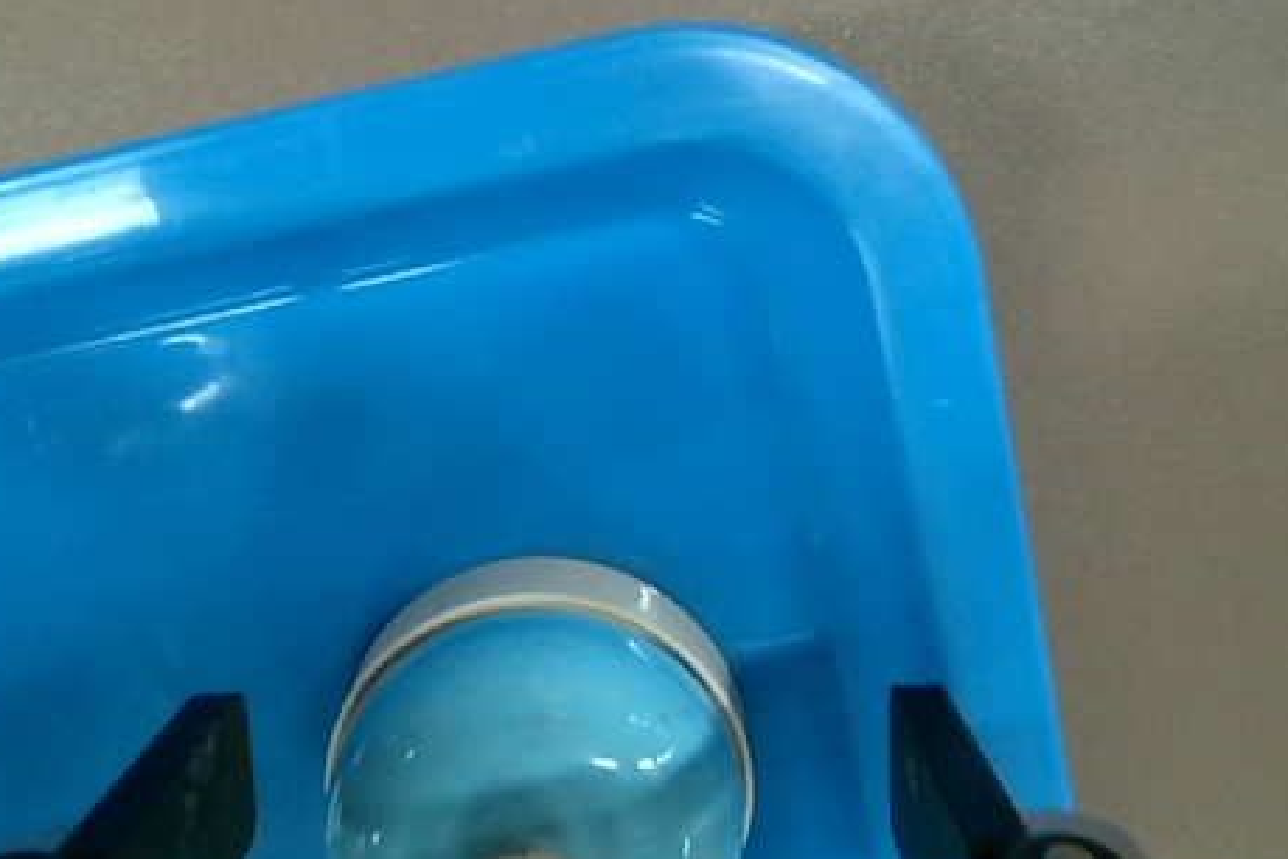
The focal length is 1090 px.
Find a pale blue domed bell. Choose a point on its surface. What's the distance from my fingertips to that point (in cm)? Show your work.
Where the fingertips would meet: pixel (569, 708), depth: about 16.4 cm
Pale blue domed bell: pixel (542, 770), depth: about 13.9 cm
Forward = object depth - fingertip depth = 13.9 - 16.4 = -2.5 cm
Right of the fingertips: about -0.2 cm
Down from the fingertips: about -0.1 cm
Straight-line distance = sqrt(forward^2 + right^2 + down^2) = sqrt((-2.5)^2 + (-0.2)^2 + (-0.1)^2) = 2.5 cm
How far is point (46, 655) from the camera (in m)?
0.168
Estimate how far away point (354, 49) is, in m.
0.157
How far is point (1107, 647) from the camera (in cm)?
17.3
